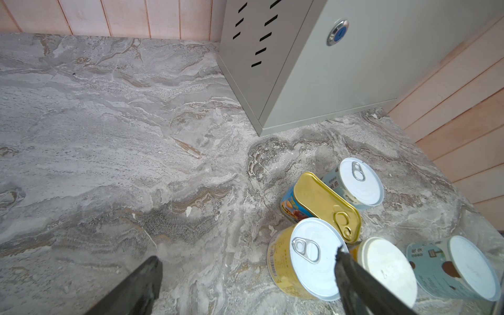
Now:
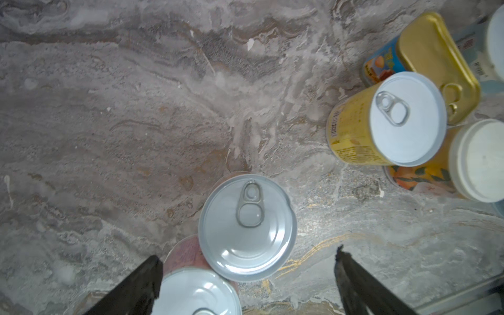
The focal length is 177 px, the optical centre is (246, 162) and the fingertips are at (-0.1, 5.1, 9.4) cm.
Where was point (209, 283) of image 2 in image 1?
out of view
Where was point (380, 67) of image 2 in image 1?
[291, 208]
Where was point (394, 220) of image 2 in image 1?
out of view
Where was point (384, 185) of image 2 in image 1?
[336, 307]
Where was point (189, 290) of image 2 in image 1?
out of view
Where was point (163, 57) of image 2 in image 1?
[102, 245]
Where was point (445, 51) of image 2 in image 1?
[325, 190]
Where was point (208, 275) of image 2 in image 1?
out of view
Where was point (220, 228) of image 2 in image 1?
out of view
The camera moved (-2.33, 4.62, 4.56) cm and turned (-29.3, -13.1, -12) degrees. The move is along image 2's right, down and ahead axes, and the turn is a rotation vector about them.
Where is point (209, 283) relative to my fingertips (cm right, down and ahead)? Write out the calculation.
In image 1: out of view, so can't triangulate
Depth by eye ≈ 13.0 cm
Right of the camera ≈ -2.8 cm
Down from the camera ≈ 8.3 cm
From the fingertips = (right, down, depth) − fingertips = (-2.8, 8.3, 13.0) − (-0.1, 5.1, 9.4) = (-2.7, 3.2, 3.6) cm
Is that point where the fingertips would close? no
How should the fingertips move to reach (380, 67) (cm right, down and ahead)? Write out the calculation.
In image 1: (291, 208)
Lens distortion: small, but non-square pixels can throw off triangulation
Depth by eye ≈ 18.5 cm
Right of the camera ≈ 14.0 cm
Down from the camera ≈ -9.3 cm
From the fingertips = (right, down, depth) − fingertips = (14.0, -9.3, 18.5) − (-0.1, 5.1, 9.4) = (14.1, -14.4, 9.1) cm
Is that point where the fingertips would close? no
